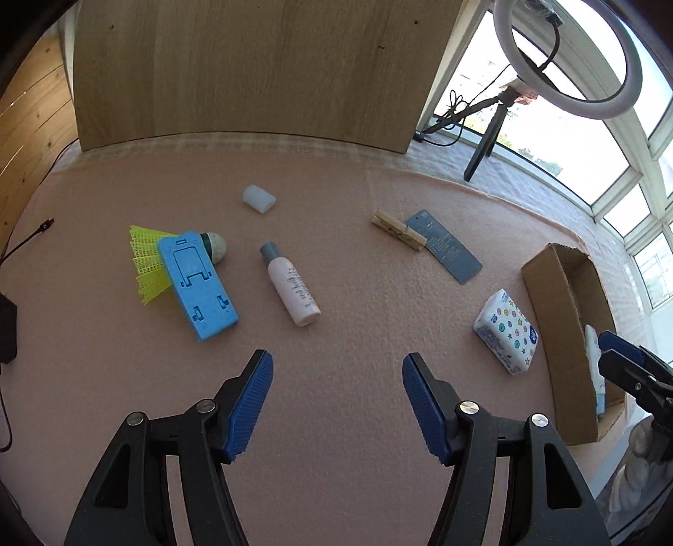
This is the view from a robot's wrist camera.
In the comparison between point (x=453, y=381) and point (x=393, y=213), the closer to the camera is point (x=453, y=381).
Judging by eye, point (x=457, y=359) is 212 mm from the camera.
The segment joining point (x=457, y=359) and point (x=448, y=378) has a length of 21 mm.
